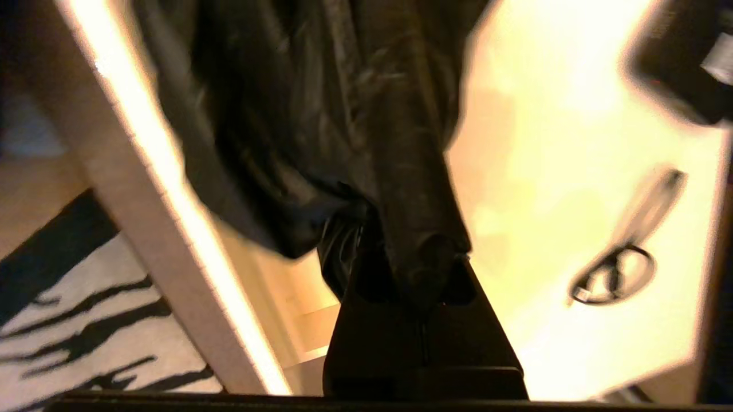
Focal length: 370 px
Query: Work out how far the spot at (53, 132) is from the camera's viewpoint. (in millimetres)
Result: It's 585 millimetres away.
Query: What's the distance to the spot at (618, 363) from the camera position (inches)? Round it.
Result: Around 17 inches.
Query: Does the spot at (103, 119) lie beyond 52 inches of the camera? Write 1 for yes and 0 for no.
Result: 0
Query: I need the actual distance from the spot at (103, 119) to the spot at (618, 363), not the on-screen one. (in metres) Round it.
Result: Roughly 0.81 metres in a straight line.
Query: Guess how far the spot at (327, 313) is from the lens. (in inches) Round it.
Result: It's 18 inches away.
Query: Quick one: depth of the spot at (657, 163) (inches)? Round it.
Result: Estimated at 12 inches.
